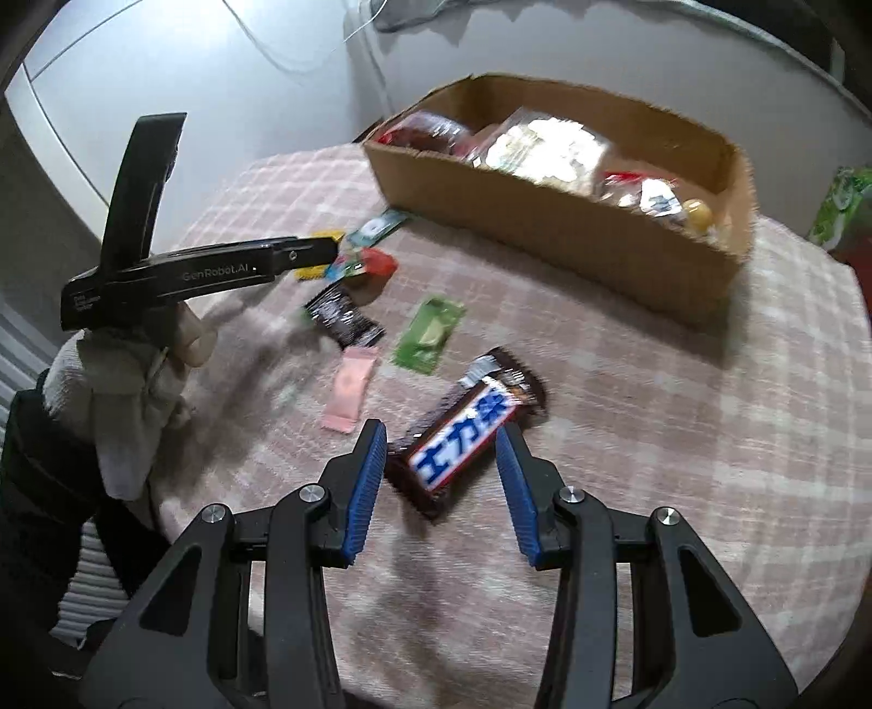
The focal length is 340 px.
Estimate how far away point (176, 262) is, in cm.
11.5
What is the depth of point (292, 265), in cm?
18.3
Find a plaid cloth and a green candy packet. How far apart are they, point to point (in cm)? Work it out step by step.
Plaid cloth: at (652, 385), depth ≈ 14.7 cm
Green candy packet: at (422, 343), depth ≈ 18.5 cm
Difference across the image ≈ 12.1 cm
Depth difference = 18.5 − 14.7 = 3.8 cm
Total distance = √(difference across the image² + depth difference²) = √(12.1² + 3.8²) = 12.7 cm
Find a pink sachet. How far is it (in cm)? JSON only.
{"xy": [358, 360], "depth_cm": 18.6}
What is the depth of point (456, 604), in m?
0.12
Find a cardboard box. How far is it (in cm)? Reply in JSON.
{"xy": [679, 274], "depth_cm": 13.2}
